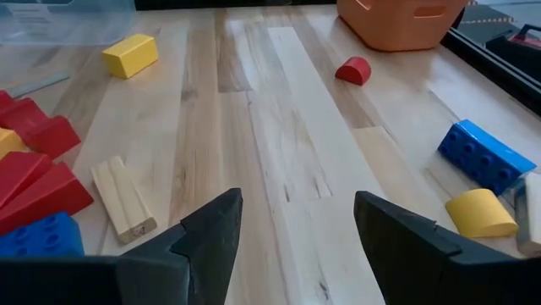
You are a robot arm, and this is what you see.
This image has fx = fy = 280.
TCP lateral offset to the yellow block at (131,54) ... Left by 186 millimeters
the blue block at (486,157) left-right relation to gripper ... Right
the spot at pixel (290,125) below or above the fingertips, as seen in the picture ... Above
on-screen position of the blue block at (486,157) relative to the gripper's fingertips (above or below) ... Above
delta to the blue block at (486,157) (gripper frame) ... Right by 164 millimeters, down by 25 millimeters, forward by 115 millimeters
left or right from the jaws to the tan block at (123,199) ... Left
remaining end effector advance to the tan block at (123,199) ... 84 millimeters
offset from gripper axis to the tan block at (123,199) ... Left by 124 millimeters, down by 48 millimeters
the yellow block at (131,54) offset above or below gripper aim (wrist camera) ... Up by 52 millimeters
